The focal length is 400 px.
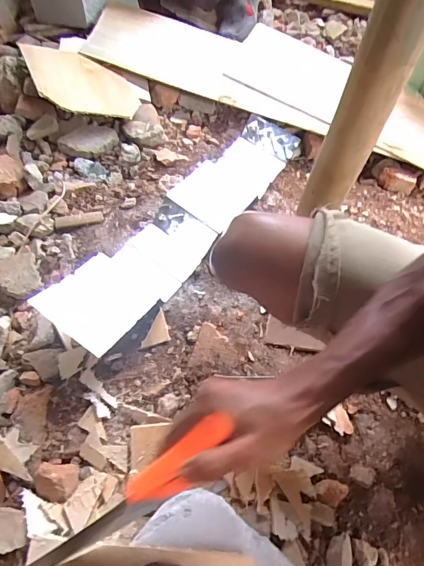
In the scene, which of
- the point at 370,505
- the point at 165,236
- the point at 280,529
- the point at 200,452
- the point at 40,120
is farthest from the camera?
the point at 40,120

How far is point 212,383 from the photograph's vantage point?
1.049ft

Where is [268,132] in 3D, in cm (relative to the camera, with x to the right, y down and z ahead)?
(12.8, -34.4, 91.3)

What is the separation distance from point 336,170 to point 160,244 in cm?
34.1

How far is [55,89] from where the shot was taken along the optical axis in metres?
0.819

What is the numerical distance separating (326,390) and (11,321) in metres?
0.524

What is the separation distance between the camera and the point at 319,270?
0.427m

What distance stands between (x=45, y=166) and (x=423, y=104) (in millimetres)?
920

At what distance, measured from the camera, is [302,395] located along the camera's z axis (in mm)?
325

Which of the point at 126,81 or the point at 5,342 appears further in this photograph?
the point at 126,81

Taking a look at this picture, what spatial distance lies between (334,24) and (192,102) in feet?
2.108

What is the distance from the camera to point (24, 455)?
20.30 inches

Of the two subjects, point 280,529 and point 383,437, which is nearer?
point 280,529

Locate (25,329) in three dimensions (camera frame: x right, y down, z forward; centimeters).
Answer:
(-29.6, 7.3, 63.4)

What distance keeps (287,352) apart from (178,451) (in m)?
0.390

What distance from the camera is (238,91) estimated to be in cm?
96.9

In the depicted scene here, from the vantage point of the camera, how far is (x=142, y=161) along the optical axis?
863mm

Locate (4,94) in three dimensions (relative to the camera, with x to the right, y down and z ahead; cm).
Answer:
(-47.6, -43.2, 91.9)

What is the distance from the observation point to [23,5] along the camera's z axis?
109.0 cm

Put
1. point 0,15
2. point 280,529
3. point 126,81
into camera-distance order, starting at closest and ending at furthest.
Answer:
point 280,529, point 126,81, point 0,15

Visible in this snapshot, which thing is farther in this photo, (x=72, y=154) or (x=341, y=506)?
(x=72, y=154)

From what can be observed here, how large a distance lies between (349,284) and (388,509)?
375mm

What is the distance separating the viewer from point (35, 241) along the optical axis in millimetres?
730
